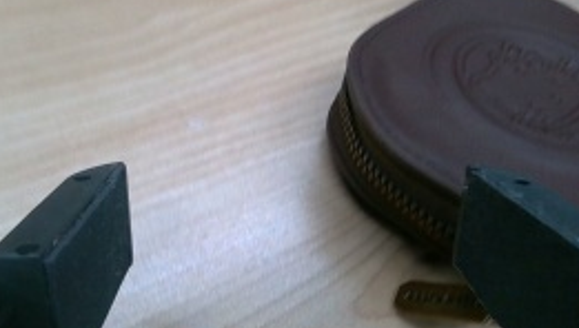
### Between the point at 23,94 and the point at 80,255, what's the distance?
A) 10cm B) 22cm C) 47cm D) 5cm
A

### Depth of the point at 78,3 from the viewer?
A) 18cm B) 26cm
A

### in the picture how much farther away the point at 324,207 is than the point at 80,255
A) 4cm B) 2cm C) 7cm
C

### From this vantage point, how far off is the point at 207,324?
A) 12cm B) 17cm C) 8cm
A

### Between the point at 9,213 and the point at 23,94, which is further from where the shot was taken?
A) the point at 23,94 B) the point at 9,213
A

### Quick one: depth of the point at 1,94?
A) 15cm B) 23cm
A

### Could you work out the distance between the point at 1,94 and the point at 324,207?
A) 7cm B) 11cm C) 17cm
B

